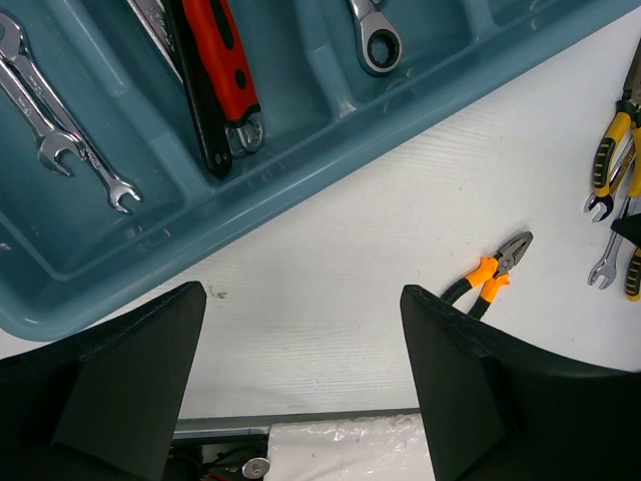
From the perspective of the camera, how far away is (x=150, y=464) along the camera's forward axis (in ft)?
0.33

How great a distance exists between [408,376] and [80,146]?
1.263 feet

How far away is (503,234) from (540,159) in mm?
83

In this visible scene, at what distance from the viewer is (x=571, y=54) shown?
1.190ft

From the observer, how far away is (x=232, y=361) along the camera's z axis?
1.244 feet

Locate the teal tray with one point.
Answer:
[301,170]

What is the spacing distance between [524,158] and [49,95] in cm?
40.8

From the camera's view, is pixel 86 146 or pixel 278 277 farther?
pixel 278 277

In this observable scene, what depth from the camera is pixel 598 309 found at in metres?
0.48

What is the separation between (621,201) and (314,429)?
426 mm

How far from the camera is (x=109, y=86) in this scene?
0.710 feet

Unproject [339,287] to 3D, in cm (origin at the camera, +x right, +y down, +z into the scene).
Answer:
(2.2, 3.9, 38.2)

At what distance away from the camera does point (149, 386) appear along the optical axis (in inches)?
3.97

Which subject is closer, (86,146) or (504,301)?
(86,146)

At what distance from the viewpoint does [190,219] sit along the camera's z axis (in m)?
0.26

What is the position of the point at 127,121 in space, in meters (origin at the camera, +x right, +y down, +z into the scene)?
(-0.114, -0.076, 0.235)

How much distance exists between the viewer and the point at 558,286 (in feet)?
1.49

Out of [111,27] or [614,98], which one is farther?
[614,98]
